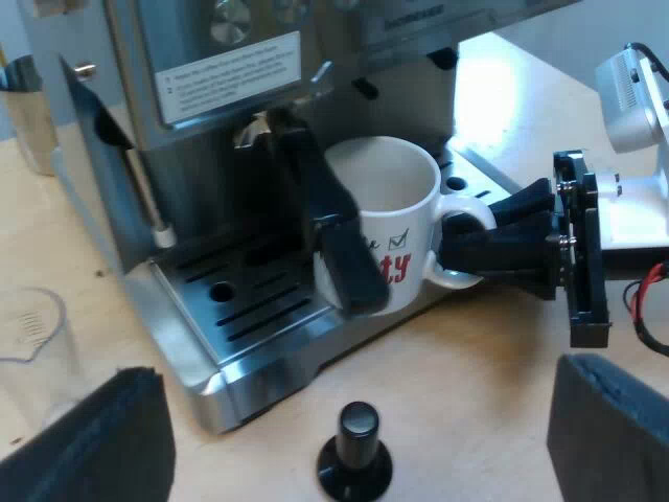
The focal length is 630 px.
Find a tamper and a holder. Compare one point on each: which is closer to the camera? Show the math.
Tamper: pixel (355, 460), depth ≈ 38.5 cm
Holder: pixel (329, 235), depth ≈ 29.0 cm
Comparison: 29.0 < 38.5
Answer: holder
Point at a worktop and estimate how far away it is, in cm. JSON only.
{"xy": [481, 387], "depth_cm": 46.5}
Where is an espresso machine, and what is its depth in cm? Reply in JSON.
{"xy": [199, 115], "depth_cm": 28.2}
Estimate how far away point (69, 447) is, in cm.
8.6
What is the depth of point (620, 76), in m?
0.38
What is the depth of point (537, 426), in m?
0.45
